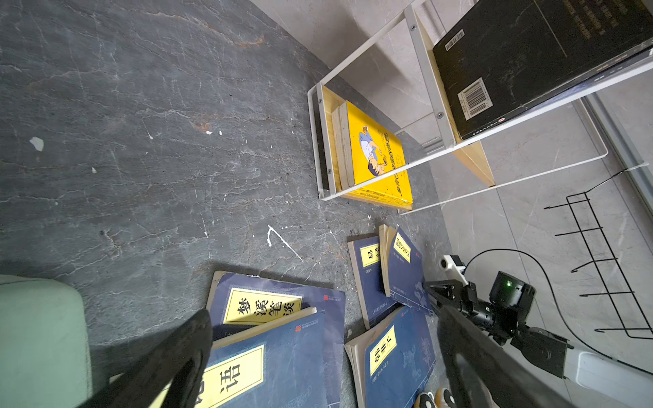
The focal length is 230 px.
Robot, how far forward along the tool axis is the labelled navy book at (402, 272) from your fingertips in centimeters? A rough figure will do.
Estimated 27 cm.
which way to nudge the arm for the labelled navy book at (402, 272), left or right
It's right for the labelled navy book at (402, 272).
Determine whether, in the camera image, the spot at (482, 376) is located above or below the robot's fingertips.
In the camera image, the spot at (482, 376) is below the robot's fingertips.
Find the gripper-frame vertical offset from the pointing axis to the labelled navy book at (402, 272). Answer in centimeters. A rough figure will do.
Move the gripper 24 cm down.
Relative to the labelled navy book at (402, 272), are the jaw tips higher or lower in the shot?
The jaw tips are lower in the shot.
